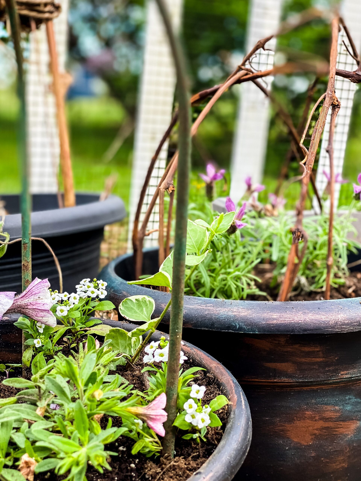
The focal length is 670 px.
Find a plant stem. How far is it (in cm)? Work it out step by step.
Location: (151, 332)
Endpoints: (132, 362), (171, 297)
Size in pixels = √((171 - 132)² + (362 - 297)²) = 76 px
Physical size ≈ 7.7 cm
Depth = focal length × physical size / size in pixels = 670 × 7.7 / 76 = 67.9 cm
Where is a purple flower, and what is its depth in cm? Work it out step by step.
Location: (31, 302)
Endpoints: (0, 299), (52, 305)
Size in pixels = √((52 - 0)² + (305 - 299)²) = 52 px
Physical size ≈ 5.3 cm
Depth = focal length × physical size / size in pixels = 670 × 5.3 / 52 = 68.3 cm
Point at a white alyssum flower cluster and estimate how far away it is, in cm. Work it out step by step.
Location: (80, 294)
Endpoints: (40, 331), (106, 283)
Size in pixels = √((106 - 40)² + (331 - 283)²) = 82 px
Physical size ≈ 8.7 cm
Depth = focal length × physical size / size in pixels = 670 × 8.7 / 82 = 71.1 cm
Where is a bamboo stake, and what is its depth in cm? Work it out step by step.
Location: (61, 121)
Endpoints: (50, 20), (70, 206)
Size in pixels = √((70 - 50)² + (206 - 20)²) = 187 px
Physical size ≈ 32.8 cm
Depth = focal length × physical size / size in pixels = 670 × 32.8 / 187 = 117.5 cm
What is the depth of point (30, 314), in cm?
67.4
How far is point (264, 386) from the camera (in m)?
0.753
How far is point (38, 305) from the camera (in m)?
0.672
